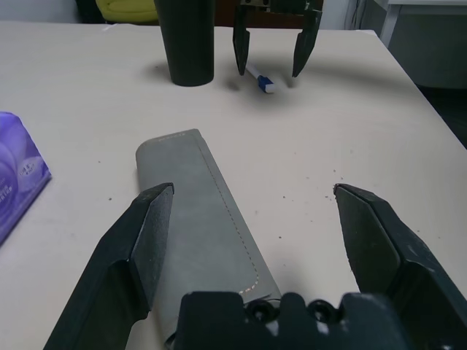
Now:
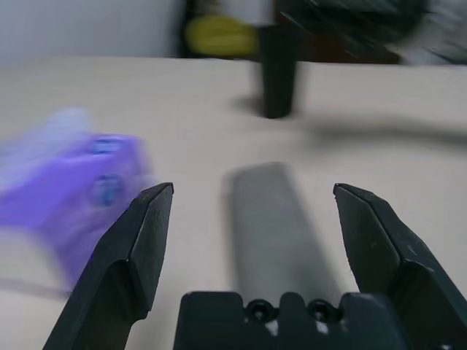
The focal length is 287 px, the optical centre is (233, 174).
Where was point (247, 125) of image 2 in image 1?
[160, 96]
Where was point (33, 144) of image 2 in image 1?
out of view
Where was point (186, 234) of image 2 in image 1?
[95, 221]
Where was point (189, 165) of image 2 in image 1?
[95, 144]
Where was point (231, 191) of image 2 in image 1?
[141, 168]
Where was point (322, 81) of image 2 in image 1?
hidden
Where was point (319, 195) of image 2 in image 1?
[238, 162]
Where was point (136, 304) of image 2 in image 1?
on the gripper
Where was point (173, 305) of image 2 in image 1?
hidden
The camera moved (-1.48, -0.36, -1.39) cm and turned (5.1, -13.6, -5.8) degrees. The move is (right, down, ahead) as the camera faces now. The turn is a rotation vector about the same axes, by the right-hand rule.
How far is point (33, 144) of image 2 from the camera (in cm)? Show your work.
In image 1: out of view, so can't triangulate
Estimated depth ~ 21.8 cm
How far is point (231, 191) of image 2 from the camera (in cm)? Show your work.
In image 1: (141, 168)
Lens distortion: small
Corrected for the turn = (141, 168) rotated by (-5.1, 13.6, 5.8) degrees = (212, 188)
Shift in x = 212 - 231 = -19 px
Pixels from centre = 212 - 233 = -21 px
Depth = (focal length * move right - pixels from centre * move ahead) / shift = (287 * (-1.48) - (-21) * (-1.39)) / (-19) = (-424.76 - 29.19) / (-19) = -453.95 / (-19) = 23.9 cm
